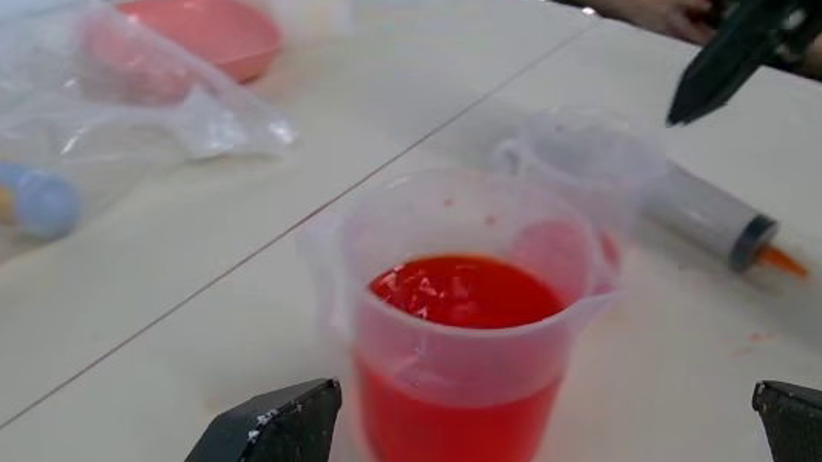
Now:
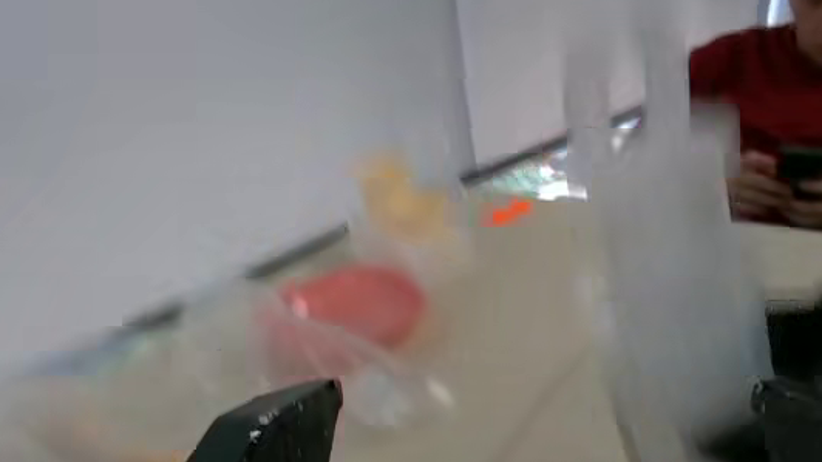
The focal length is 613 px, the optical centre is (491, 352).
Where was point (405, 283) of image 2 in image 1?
[264, 19]
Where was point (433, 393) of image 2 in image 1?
[273, 130]
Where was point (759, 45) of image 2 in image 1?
out of view
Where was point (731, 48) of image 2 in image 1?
out of view
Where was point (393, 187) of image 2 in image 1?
out of view
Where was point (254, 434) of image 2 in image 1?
on the gripper
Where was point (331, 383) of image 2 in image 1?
on the gripper
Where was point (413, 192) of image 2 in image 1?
out of view
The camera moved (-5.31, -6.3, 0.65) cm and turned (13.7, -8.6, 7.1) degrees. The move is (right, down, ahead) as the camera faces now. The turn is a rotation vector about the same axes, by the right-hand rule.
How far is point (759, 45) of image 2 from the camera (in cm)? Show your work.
Same point in image 1: out of view, so can't triangulate
Depth by eye ~ 106.7 cm
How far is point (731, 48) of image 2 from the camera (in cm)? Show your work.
Same point in image 1: out of view, so can't triangulate
Depth by eye ~ 109.2 cm
